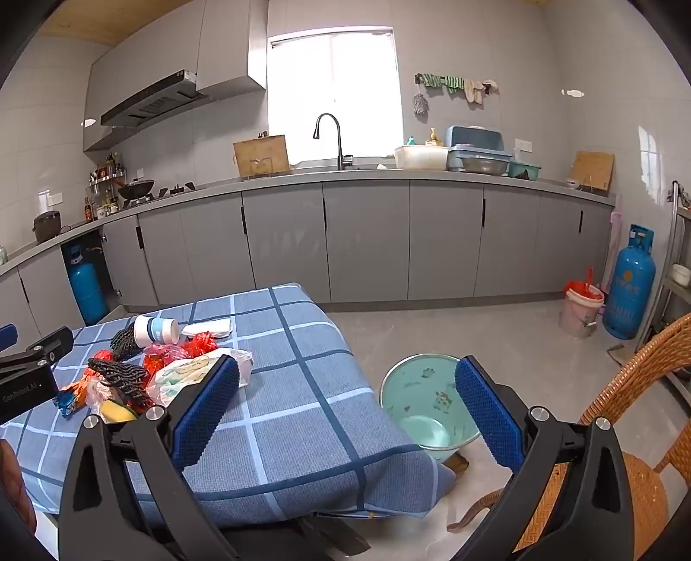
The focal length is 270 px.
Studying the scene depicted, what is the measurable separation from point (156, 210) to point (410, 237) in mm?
1531

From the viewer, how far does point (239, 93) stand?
1488 millimetres

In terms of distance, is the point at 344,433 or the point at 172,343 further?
the point at 172,343

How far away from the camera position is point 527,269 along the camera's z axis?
4.501 ft

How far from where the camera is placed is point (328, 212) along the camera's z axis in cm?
130.6

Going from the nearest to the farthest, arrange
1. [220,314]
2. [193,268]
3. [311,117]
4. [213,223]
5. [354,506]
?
[354,506], [220,314], [213,223], [193,268], [311,117]

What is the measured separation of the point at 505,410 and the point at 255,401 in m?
0.350

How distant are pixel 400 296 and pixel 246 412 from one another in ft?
4.087

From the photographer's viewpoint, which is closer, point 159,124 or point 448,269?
point 448,269

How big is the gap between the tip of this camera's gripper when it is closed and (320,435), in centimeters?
21.8

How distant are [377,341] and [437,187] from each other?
82.9 centimetres

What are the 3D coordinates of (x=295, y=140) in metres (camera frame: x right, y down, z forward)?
(-0.361, -1.022, 1.683)

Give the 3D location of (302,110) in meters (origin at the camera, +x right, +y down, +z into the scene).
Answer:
(-0.309, -1.232, 1.596)

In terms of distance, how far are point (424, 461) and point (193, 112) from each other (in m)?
2.441

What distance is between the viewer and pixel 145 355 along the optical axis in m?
0.400

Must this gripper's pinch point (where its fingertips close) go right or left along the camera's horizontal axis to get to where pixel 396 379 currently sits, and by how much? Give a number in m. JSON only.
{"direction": "right", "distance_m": 0.104}

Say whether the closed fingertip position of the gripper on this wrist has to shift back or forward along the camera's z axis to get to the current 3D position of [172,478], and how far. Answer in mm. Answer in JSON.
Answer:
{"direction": "back", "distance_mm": 87}

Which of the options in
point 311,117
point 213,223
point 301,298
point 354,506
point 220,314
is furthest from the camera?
point 311,117

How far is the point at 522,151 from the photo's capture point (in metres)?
1.577

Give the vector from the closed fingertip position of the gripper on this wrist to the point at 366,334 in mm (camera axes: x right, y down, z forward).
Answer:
(100, 227, 1222)

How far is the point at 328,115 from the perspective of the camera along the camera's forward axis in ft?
4.649

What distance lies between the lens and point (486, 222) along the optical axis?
1.279 m

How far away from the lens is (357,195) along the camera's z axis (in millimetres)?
1264

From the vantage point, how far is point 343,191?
1.261 meters

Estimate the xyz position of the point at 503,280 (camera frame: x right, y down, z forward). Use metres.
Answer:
(0.947, -0.019, 1.411)

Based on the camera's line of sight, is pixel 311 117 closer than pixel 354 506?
No

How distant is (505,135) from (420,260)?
51.96 inches
